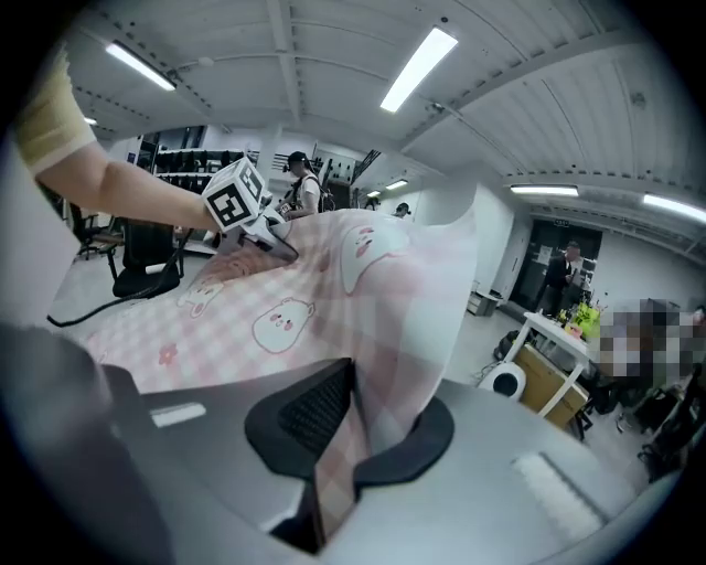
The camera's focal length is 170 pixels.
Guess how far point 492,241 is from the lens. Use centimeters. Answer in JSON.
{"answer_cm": 263.6}
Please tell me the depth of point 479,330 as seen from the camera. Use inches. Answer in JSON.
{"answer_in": 72.5}
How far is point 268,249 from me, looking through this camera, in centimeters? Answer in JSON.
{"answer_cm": 25.7}
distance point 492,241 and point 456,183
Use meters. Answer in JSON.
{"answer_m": 1.341}
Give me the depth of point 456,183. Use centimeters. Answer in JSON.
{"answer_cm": 276.3}
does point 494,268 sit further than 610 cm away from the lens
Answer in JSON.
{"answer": false}
